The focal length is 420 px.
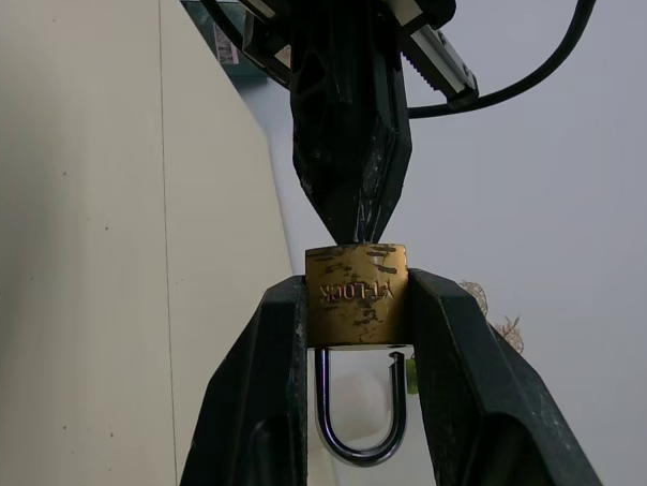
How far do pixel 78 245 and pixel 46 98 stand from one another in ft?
0.345

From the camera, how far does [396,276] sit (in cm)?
9.6

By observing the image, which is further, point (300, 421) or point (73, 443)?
point (73, 443)

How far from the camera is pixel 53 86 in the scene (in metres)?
0.290

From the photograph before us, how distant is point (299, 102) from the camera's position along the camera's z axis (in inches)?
4.37

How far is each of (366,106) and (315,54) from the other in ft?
0.070

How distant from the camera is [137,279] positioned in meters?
0.314

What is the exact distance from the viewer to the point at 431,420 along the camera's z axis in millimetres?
79

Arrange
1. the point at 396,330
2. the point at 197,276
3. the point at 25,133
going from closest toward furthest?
1. the point at 396,330
2. the point at 25,133
3. the point at 197,276

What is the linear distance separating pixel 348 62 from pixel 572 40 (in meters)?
0.086

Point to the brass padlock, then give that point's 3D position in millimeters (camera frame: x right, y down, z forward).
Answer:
(356, 297), at (7, 12, 93)

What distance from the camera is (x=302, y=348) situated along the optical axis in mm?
78

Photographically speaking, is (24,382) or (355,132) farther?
(24,382)

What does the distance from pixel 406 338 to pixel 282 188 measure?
66.4 cm

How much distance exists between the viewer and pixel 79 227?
0.274 m

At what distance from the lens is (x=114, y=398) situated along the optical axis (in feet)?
0.833

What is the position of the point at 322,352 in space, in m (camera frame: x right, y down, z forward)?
(0.000, 0.025, 0.095)

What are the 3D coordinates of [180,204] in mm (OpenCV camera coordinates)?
(-140, -38, 408)
